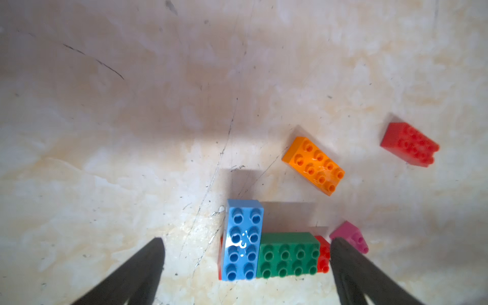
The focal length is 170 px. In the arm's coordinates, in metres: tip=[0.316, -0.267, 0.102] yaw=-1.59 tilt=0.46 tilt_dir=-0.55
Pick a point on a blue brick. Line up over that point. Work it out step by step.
Blue brick: pixel (242, 224)
Spot straight below the gripper: (231, 208)
Error right in the picture: about 0.009 m
Error up in the picture: about -0.014 m
Picture right, in the arm's axes = (cos(yaw), sin(yaw)) = (cos(-1.59), sin(-1.59)) = (-0.019, -1.000)
Picture up, in the arm's axes = (-sin(yaw), cos(yaw)) = (1.000, -0.019)
Move = error right * picture right + error up * picture up = 0.009 * (-0.019, -1.000) + (-0.014) * (1.000, -0.019) = (-0.014, -0.009) m
New position = tip + move = (0.316, -0.267) + (-0.014, -0.009) = (0.302, -0.276) m
Length of the move = sqrt((-0.014)^2 + (-0.009)^2) = 0.017 m
Lined up already (within 0.02 m)? 0.017 < 0.02, so yes
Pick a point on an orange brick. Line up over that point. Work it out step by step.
Orange brick: pixel (314, 165)
Spot straight below the gripper: (231, 208)
Error right in the picture: about 0.090 m
Error up in the picture: about 0.029 m
Picture right, in the arm's axes = (cos(yaw), sin(yaw)) = (cos(-1.59), sin(-1.59)) = (-0.019, -1.000)
Picture up, in the arm's axes = (-sin(yaw), cos(yaw)) = (1.000, -0.019)
Move = error right * picture right + error up * picture up = 0.090 * (-0.019, -1.000) + 0.029 * (1.000, -0.019) = (0.027, -0.091) m
New position = tip + move = (0.316, -0.267) + (0.027, -0.091) = (0.343, -0.358) m
Length of the move = sqrt(0.027^2 + (-0.091)^2) = 0.095 m
Lined up already (within 0.02 m)? 0.095 >= 0.02, so no
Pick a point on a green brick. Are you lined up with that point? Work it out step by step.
Green brick: pixel (289, 255)
Spot straight below the gripper: (231, 208)
Error right in the picture: about 0.055 m
Error up in the picture: about -0.047 m
Picture right, in the arm's axes = (cos(yaw), sin(yaw)) = (cos(-1.59), sin(-1.59)) = (-0.019, -1.000)
Picture up, in the arm's axes = (-sin(yaw), cos(yaw)) = (1.000, -0.019)
Move = error right * picture right + error up * picture up = 0.055 * (-0.019, -1.000) + (-0.047) * (1.000, -0.019) = (-0.048, -0.054) m
New position = tip + move = (0.316, -0.267) + (-0.048, -0.054) = (0.268, -0.321) m
Length of the move = sqrt((-0.048)^2 + (-0.054)^2) = 0.072 m
Lined up (within 0.02 m)? 0.072 >= 0.02, so no
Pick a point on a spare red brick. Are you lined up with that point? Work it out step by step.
Spare red brick: pixel (409, 144)
Spot straight below the gripper: (231, 208)
Error right in the picture: about 0.217 m
Error up in the picture: about 0.048 m
Picture right, in the arm's axes = (cos(yaw), sin(yaw)) = (cos(-1.59), sin(-1.59)) = (-0.019, -1.000)
Picture up, in the arm's axes = (-sin(yaw), cos(yaw)) = (1.000, -0.019)
Move = error right * picture right + error up * picture up = 0.217 * (-0.019, -1.000) + 0.048 * (1.000, -0.019) = (0.044, -0.218) m
New position = tip + move = (0.316, -0.267) + (0.044, -0.218) = (0.360, -0.485) m
Length of the move = sqrt(0.044^2 + (-0.218)^2) = 0.222 m
Lined up (within 0.02 m)? 0.222 >= 0.02, so no
